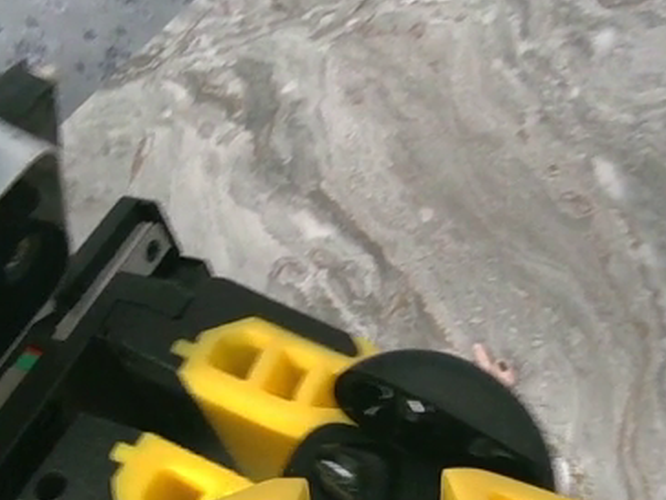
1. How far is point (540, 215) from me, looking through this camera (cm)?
42.8 cm.
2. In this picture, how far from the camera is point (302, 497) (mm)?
86 mm.
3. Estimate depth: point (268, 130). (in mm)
554 mm.
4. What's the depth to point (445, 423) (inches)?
5.2 in.
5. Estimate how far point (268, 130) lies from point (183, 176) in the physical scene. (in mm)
76 mm.
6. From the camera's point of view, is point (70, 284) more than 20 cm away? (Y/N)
N.
